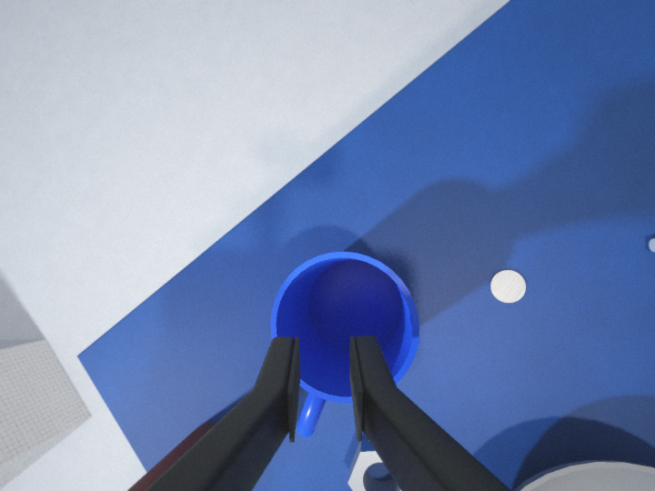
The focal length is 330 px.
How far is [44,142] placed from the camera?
135.5cm

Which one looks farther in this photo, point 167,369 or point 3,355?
point 3,355

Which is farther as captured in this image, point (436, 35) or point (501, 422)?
point (436, 35)

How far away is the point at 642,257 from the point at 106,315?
4.941 feet

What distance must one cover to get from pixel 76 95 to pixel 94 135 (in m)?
0.191

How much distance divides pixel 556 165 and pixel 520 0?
12.1 centimetres

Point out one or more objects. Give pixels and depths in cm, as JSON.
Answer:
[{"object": "nut", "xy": [359, 465], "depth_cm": 21.6}, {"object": "coin", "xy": [508, 285], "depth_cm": 22.5}, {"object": "mug", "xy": [338, 317], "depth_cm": 23.9}]

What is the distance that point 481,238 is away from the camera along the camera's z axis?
0.758 feet

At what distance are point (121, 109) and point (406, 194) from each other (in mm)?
1461

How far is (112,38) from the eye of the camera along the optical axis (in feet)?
4.364

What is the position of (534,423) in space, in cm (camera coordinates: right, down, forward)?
(13.7, 11.8, 22.0)

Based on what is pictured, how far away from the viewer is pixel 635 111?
220 millimetres

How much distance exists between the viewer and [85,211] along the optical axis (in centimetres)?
130.7

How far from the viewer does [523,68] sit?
0.233 meters

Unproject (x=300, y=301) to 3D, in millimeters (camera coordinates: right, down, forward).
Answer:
(-18, 37, 219)

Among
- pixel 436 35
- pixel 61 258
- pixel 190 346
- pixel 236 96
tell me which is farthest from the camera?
pixel 61 258

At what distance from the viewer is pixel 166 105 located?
127.6 centimetres

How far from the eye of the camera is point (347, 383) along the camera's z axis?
0.590 feet
